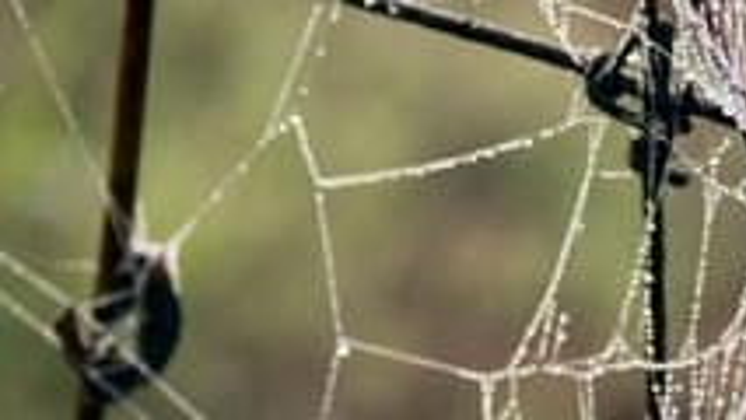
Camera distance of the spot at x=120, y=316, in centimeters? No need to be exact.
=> Seen from the camera, the spot at x=120, y=316 lies at a depth of 60 centimeters.
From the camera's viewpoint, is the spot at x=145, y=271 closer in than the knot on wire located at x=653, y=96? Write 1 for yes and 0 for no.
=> 1
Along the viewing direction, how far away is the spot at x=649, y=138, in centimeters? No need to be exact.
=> The camera is separated from the spot at x=649, y=138 by 77 centimeters.
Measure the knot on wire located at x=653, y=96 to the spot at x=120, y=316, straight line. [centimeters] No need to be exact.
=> The knot on wire located at x=653, y=96 and the spot at x=120, y=316 are 18 centimeters apart.
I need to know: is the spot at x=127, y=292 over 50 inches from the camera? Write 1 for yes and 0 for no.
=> 0
